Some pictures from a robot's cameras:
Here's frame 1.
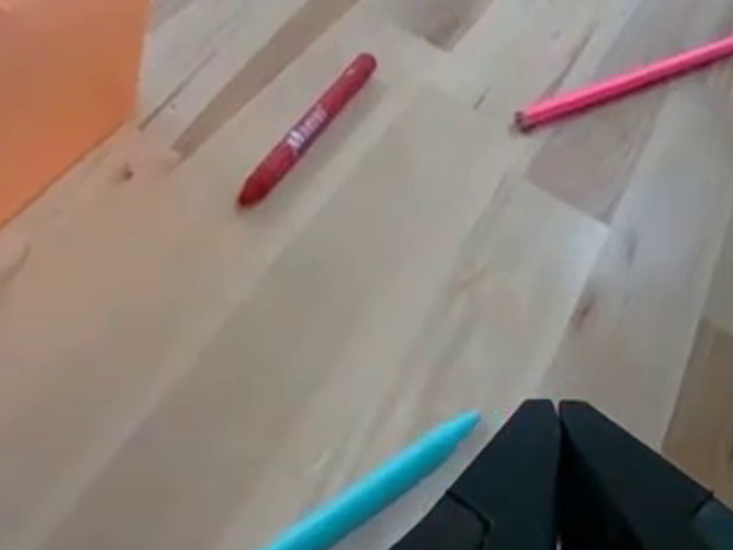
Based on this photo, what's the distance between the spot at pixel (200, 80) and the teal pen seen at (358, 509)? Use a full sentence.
The straight-line distance between the spot at pixel (200, 80) and the teal pen seen at (358, 509) is 0.160 metres.
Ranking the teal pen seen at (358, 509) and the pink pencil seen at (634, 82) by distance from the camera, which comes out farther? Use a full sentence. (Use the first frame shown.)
Measured from the camera, the farther of the teal pen seen at (358, 509) and the pink pencil seen at (634, 82) is the pink pencil.
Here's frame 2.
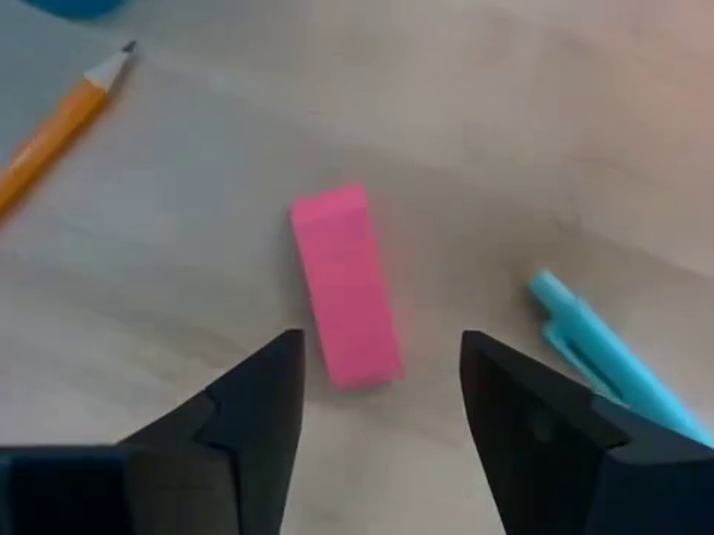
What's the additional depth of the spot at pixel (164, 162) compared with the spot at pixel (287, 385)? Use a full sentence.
The depth of the spot at pixel (164, 162) exceeds that of the spot at pixel (287, 385) by 0.035 metres.
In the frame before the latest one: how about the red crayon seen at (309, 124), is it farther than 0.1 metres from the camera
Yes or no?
yes
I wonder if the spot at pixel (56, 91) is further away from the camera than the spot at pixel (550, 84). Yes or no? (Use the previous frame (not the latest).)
no
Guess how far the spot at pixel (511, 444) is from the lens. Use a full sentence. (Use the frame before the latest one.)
The camera is separated from the spot at pixel (511, 444) by 0.085 metres.
